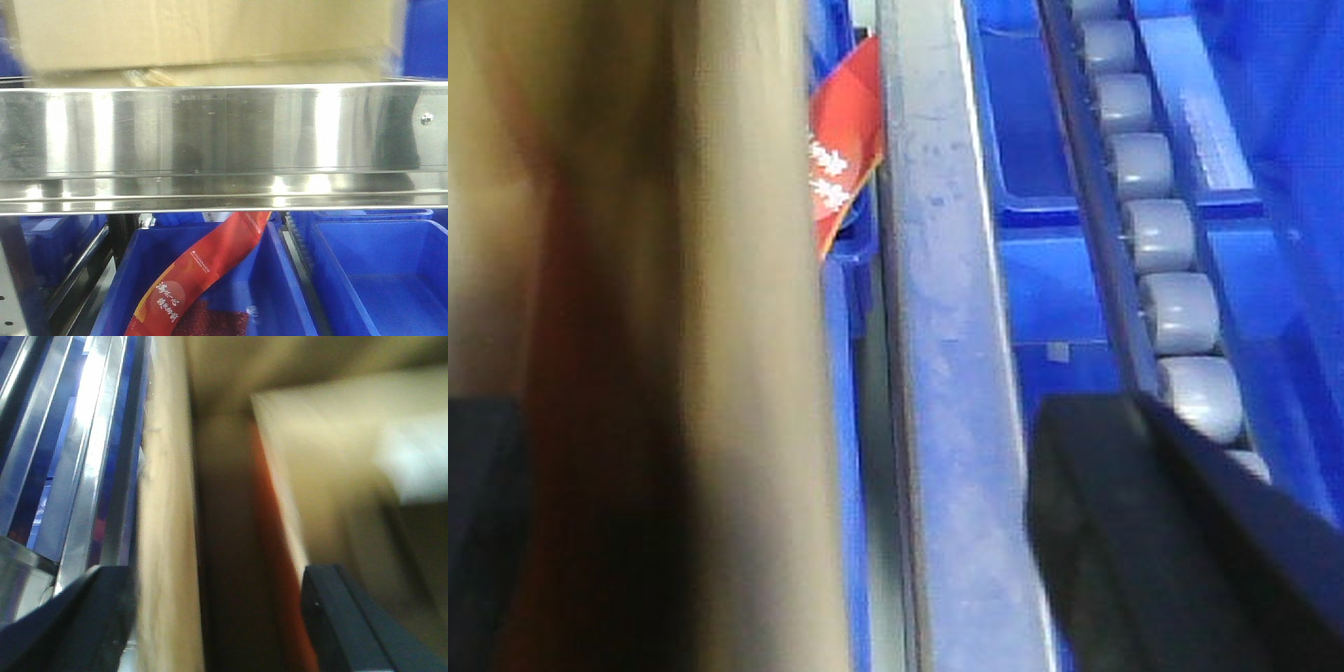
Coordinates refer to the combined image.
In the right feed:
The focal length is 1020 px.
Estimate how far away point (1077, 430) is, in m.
0.104
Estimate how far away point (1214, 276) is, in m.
0.375
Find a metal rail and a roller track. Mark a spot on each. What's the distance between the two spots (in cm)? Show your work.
Metal rail: pixel (932, 243), depth ~ 35.8 cm
Roller track: pixel (1150, 181), depth ~ 40.3 cm
Gap in the image plane ~ 9.5 cm
Depth gap = 40.3 - 35.8 = 4.5 cm
Straight-line distance = sqrt(gap in the image plane**2 + depth gap**2) = sqrt(9.5**2 + 4.5**2) = 10.5 cm
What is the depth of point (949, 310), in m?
0.341
